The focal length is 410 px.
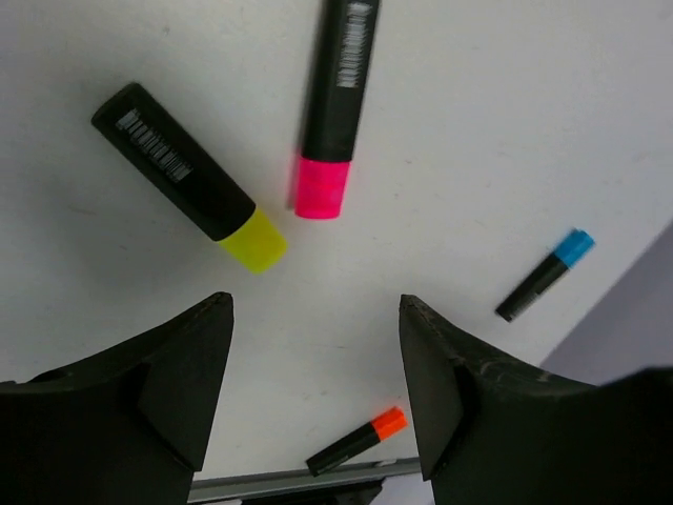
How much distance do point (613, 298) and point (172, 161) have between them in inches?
22.38

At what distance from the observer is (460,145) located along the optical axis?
0.253m

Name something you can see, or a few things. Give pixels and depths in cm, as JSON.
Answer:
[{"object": "pink-tipped highlighter", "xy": [334, 117], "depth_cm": 18.8}, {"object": "yellow-tipped highlighter", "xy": [190, 179], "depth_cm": 17.6}]

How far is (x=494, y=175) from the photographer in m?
0.283

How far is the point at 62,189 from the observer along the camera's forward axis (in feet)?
0.554

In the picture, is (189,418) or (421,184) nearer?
(189,418)

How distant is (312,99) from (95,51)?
0.087m

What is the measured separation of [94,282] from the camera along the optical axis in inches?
7.79

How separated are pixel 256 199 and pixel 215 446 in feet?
0.695

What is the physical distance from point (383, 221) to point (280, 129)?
0.094 m

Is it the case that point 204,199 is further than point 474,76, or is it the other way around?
point 474,76

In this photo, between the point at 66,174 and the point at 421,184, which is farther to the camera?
the point at 421,184

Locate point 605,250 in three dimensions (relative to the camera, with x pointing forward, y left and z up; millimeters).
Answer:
(426, -289, 6)

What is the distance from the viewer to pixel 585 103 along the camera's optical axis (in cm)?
28.2

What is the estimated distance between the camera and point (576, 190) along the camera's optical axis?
339 mm

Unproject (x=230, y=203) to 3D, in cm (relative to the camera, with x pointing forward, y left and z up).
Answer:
(19.1, 4.5, 2.4)

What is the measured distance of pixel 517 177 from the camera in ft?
0.966

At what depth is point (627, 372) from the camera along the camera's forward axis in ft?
1.640
